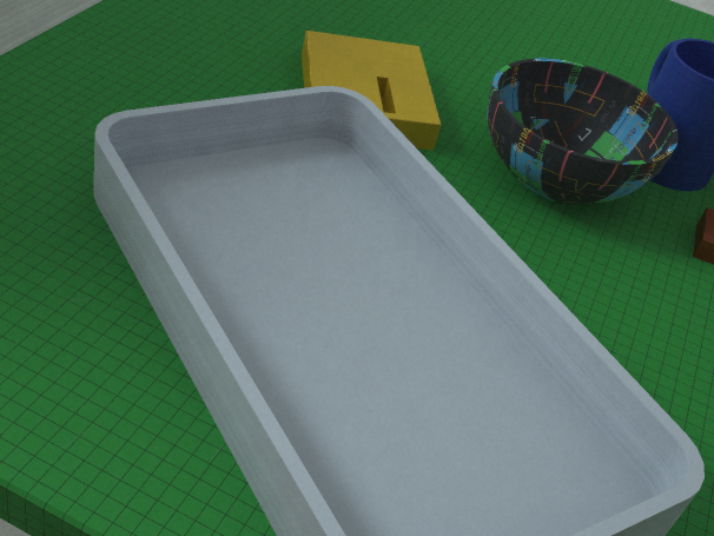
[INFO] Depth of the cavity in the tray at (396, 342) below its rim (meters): 0.04 m
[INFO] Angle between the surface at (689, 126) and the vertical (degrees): 0 degrees
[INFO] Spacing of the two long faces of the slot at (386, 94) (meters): 0.01 m
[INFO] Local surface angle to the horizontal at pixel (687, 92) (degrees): 90 degrees
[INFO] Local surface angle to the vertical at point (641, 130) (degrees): 17 degrees
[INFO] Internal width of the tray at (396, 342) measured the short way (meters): 0.17 m
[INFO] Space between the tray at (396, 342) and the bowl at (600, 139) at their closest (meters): 0.07 m
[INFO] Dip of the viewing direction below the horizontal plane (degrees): 40 degrees
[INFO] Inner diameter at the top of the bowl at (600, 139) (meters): 0.12 m
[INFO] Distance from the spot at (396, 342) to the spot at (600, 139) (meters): 0.27 m
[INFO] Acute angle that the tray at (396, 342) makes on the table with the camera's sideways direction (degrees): 60 degrees
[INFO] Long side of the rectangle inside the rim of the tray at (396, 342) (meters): 0.32 m
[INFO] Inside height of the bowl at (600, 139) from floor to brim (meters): 0.06 m
